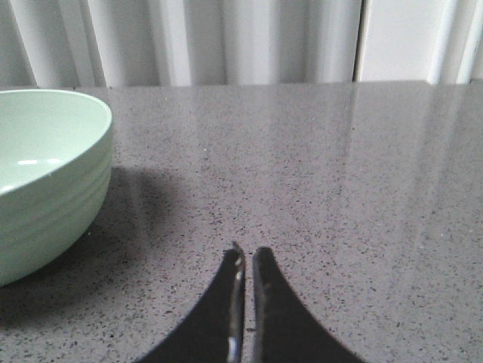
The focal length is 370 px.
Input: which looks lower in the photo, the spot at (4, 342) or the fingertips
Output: The spot at (4, 342).
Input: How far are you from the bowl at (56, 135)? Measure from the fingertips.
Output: 28.4 centimeters.
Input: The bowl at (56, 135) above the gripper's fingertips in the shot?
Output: Yes.
